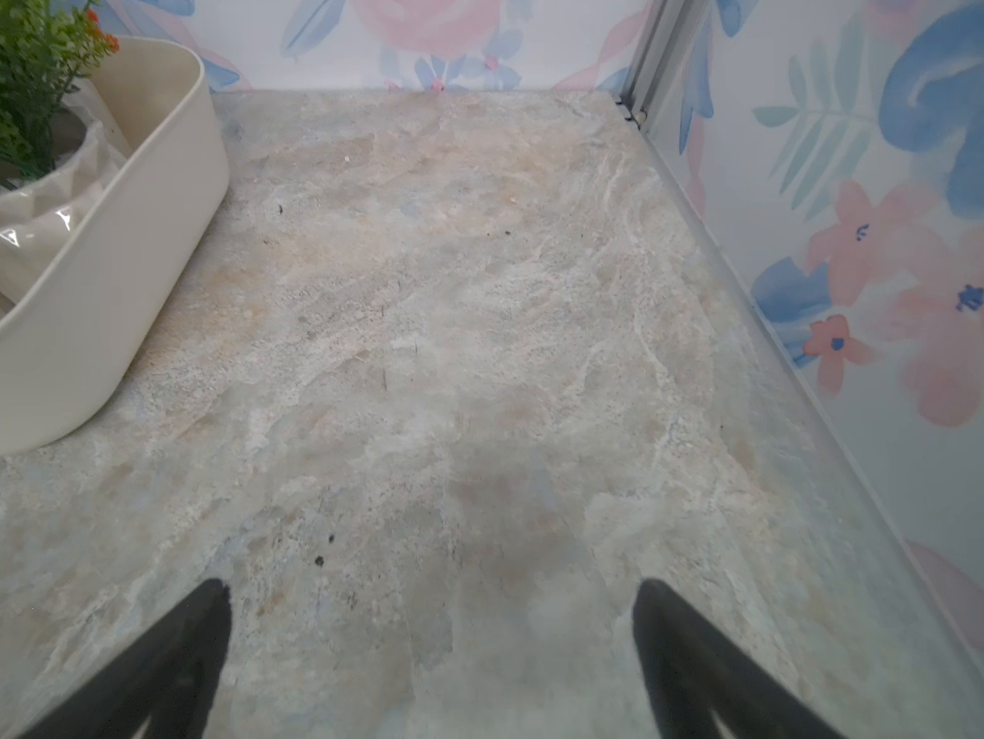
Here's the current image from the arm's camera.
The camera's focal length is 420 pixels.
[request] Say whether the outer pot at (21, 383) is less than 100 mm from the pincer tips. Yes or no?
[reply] no
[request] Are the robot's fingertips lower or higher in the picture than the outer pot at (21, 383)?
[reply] lower
